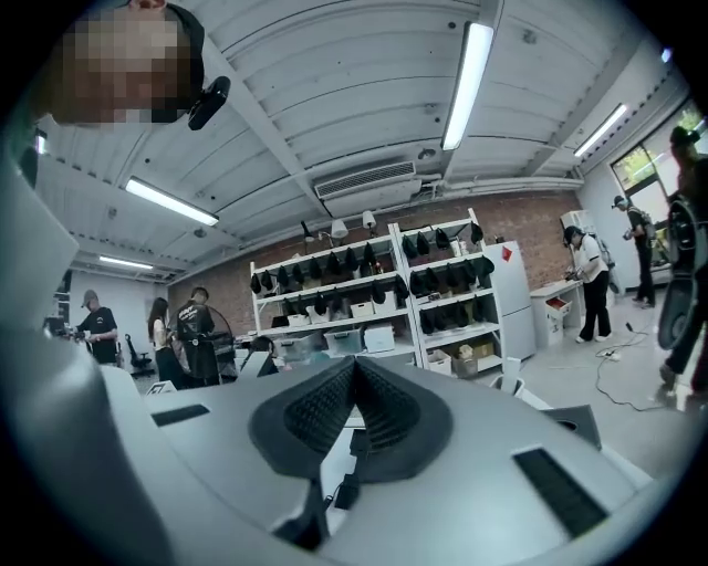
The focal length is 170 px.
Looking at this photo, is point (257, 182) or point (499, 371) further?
point (257, 182)

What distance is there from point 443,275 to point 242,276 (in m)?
3.730

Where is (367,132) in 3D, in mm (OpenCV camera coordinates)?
(140, -1660, 1557)

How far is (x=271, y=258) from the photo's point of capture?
3.121 metres

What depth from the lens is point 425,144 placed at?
1.736 metres

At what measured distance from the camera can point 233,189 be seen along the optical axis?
1935 mm

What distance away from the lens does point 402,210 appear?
8.958 feet

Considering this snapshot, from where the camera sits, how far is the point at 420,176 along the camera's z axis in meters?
2.169

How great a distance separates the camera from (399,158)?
2018mm

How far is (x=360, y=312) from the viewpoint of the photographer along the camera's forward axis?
6.444 feet

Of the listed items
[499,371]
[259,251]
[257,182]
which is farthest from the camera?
[259,251]

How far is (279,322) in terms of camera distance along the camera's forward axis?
7.963 ft

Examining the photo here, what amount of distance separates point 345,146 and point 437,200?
5.708 ft

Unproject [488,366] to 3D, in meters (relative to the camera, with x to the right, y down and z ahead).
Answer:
(1.637, 1.102, 1.597)

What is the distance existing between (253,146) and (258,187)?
0.731m

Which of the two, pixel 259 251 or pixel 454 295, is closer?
pixel 454 295

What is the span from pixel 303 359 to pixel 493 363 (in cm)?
242.6

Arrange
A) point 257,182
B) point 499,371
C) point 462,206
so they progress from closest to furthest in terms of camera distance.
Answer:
1. point 499,371
2. point 257,182
3. point 462,206

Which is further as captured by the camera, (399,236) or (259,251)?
(259,251)

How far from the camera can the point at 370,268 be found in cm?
205.2

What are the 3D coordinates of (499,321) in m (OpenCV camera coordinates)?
(1.746, 0.534, 1.630)

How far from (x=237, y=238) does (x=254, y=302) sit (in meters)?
1.958

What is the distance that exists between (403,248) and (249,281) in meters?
3.075
